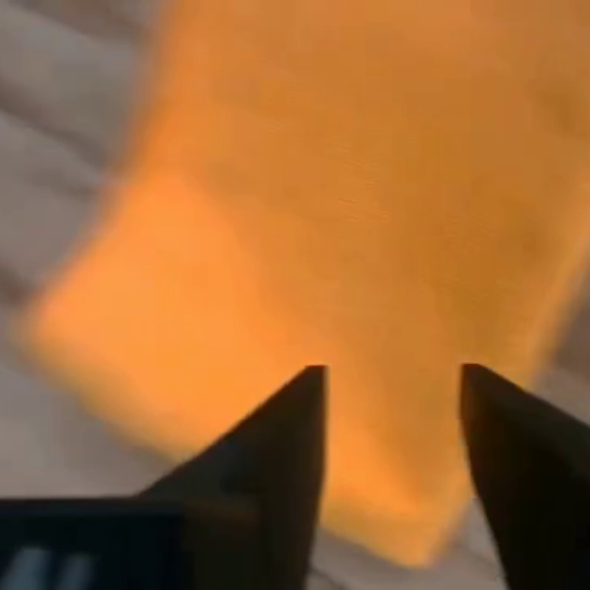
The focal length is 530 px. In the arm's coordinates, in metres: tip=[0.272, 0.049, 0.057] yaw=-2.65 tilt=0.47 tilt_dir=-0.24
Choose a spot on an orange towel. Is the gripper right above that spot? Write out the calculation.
Orange towel: pixel (369, 190)
Spot straight below the gripper: (453, 345)
Offset right in the picture: about -0.029 m
Offset up in the picture: about 0.050 m
Picture right, in the arm's axes = (cos(yaw), sin(yaw)) = (cos(-2.65), sin(-2.65)) = (-0.882, -0.472)
Picture up, in the arm's axes = (-sin(yaw), cos(yaw)) = (0.472, -0.882)
Move = offset right * picture right + offset up * picture up = -0.029 * (-0.882, -0.472) + 0.050 * (0.472, -0.882) = (0.049, -0.030) m
New position = tip + move = (0.272, 0.049) + (0.049, -0.030) = (0.321, 0.019) m
Length of the move = sqrt(0.049^2 + (-0.030)^2) = 0.057 m
Lined up (within 0.02 m)? 0.057 >= 0.02, so no
